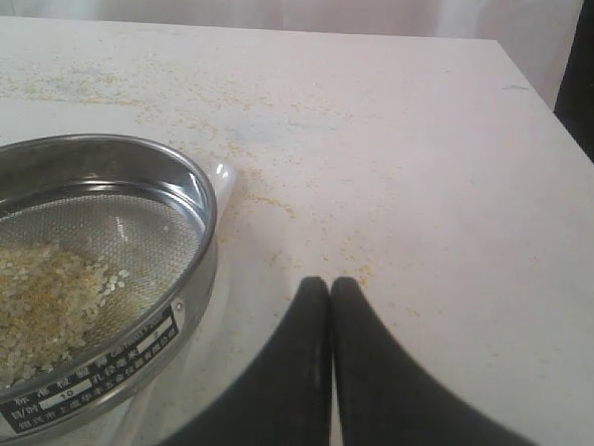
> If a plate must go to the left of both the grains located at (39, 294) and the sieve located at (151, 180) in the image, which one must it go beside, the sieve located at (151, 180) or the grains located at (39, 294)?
the grains
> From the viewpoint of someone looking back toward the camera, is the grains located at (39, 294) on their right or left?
right
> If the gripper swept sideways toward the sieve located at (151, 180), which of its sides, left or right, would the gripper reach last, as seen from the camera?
left
